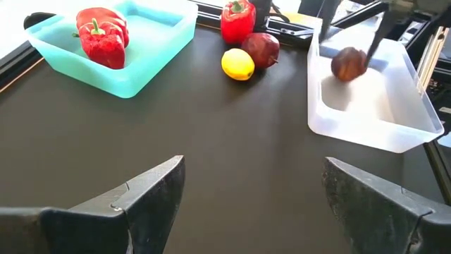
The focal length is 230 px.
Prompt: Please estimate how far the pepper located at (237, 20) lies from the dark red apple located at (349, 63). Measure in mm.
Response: 237mm or so.

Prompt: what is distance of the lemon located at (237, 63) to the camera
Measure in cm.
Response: Its depth is about 41.0cm.

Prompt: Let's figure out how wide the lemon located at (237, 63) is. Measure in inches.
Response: Just about 2.4in.

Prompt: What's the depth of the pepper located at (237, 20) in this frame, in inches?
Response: 18.5in from the camera.

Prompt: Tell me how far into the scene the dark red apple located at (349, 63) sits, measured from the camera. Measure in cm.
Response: Around 42.3cm.

